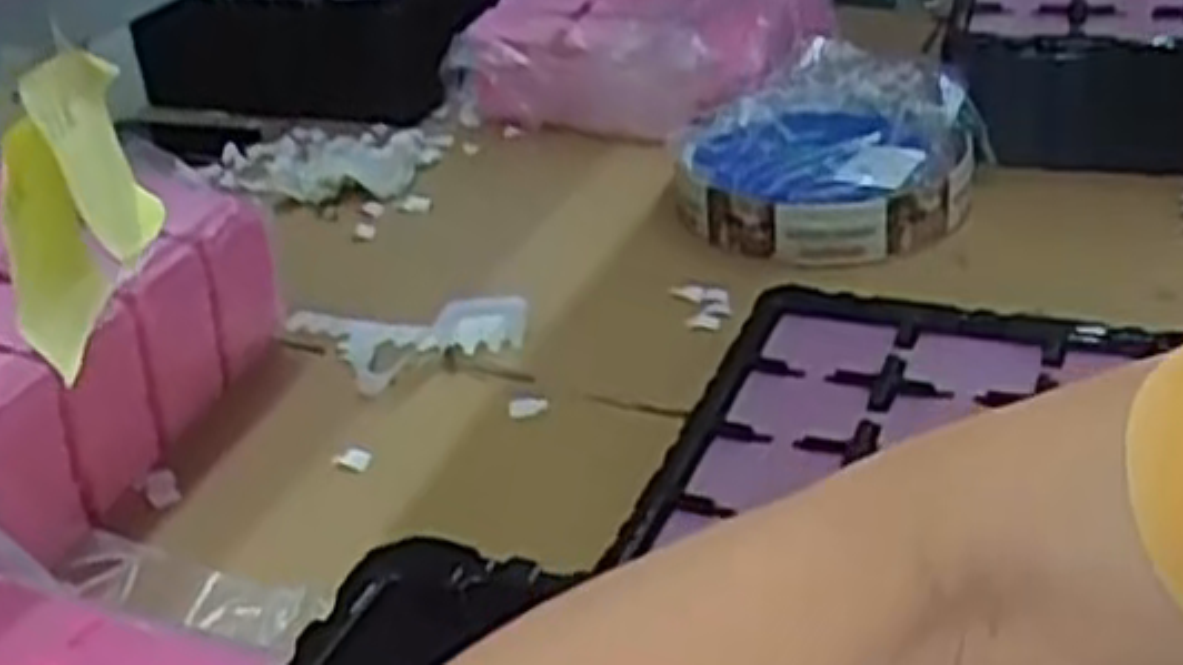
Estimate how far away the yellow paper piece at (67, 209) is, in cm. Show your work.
Opposite edges: (21, 75), (76, 382)
Real size ~ 9.8 cm
Size in pixels = sqrt((76 - 21)**2 + (382 - 75)**2) = 312 px
Focal length ~ 1470 px
Depth = focal length * real size / size in pixels = 1470 * 9.8 / 312 = 46.2 cm
